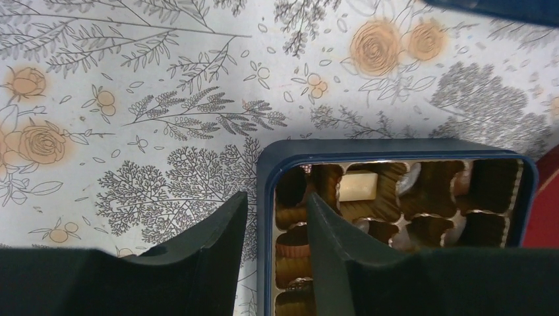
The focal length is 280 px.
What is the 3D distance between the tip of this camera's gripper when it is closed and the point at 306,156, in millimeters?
30

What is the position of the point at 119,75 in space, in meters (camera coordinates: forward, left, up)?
(0.183, 0.105, 0.056)

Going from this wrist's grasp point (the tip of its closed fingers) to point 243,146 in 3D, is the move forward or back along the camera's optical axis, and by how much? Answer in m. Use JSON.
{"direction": "forward", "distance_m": 0.058}

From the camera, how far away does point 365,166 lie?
211 millimetres

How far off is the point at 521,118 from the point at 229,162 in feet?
0.82

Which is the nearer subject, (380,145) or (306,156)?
(306,156)

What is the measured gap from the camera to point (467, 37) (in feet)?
0.71

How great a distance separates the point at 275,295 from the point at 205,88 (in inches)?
5.75

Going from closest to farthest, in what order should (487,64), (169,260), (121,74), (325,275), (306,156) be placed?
(169,260), (325,275), (306,156), (121,74), (487,64)

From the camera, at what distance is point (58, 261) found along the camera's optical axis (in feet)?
0.11

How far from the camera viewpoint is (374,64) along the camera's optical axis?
20.9cm

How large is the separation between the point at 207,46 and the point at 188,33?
14 millimetres

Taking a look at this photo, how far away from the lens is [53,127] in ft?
0.60

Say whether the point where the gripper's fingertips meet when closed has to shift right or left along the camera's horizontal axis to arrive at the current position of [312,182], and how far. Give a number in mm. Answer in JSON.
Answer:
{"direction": "right", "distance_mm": 25}

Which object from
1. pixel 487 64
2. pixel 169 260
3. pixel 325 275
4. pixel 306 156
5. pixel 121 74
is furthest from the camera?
pixel 487 64

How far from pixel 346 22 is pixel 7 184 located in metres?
0.26

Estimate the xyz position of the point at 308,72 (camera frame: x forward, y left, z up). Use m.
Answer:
(0.203, -0.020, 0.063)

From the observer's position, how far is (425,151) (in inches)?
6.98

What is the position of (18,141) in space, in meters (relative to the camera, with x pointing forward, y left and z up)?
(0.182, 0.171, 0.013)

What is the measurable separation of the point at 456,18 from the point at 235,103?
0.18 m

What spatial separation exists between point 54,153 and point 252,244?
0.505 ft

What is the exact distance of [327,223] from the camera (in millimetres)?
98

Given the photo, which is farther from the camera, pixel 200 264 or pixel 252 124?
pixel 252 124

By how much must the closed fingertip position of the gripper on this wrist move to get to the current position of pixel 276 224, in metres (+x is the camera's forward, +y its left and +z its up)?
(0.029, 0.001, -0.021)

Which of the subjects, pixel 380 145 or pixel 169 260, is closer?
pixel 169 260

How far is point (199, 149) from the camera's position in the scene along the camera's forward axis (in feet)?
0.67

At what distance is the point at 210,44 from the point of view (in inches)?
7.39
